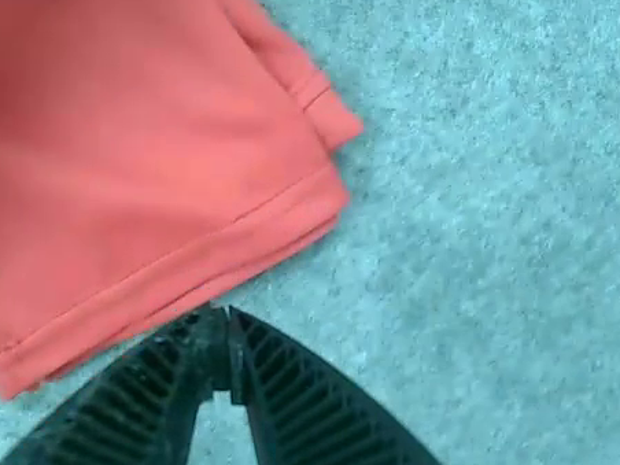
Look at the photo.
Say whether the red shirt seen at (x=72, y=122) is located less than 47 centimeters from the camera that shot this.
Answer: yes
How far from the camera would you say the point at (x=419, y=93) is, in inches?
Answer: 9.9 inches
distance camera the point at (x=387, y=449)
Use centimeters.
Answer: 9.2 centimeters
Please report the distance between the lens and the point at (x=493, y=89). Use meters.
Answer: 0.258 meters
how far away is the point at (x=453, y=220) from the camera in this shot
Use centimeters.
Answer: 26.7 centimeters
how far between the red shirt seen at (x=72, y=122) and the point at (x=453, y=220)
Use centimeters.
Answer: 15.7 centimeters
